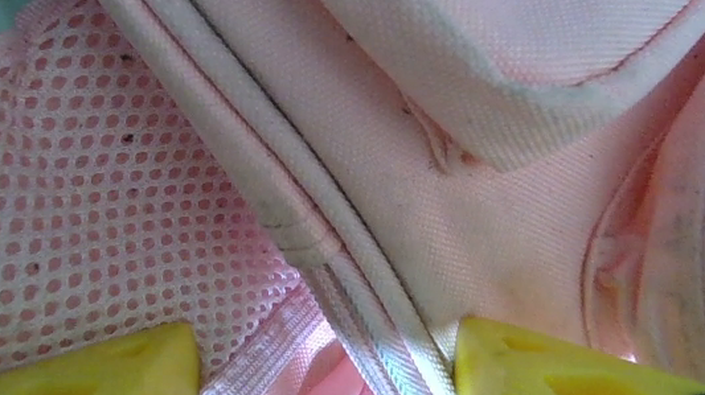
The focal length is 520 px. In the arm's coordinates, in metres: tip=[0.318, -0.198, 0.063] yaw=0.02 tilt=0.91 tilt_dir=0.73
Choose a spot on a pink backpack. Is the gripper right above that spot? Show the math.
Pink backpack: pixel (447, 53)
Spot straight below the gripper: (321, 343)
Error right in the picture ≈ -0.005 m, after correcting for the viewing angle (in raw pixels, the point is right of the landing spot)
Error up in the picture ≈ 0.046 m
Picture right, in the arm's axes = (cos(yaw), sin(yaw)) = (cos(0.02), sin(0.02)) = (1.000, 0.020)
Picture up, in the arm's axes = (-sin(yaw), cos(yaw)) = (-0.020, 1.000)
Move = error right * picture right + error up * picture up = -0.005 * (1.000, 0.020) + 0.046 * (-0.020, 1.000) = (-0.006, 0.046) m
New position = tip + move = (0.318, -0.198) + (-0.006, 0.046) = (0.312, -0.152) m
Length of the move = sqrt((-0.006)^2 + 0.046^2) = 0.046 m
Lined up (within 0.02 m)? 0.046 >= 0.02, so no
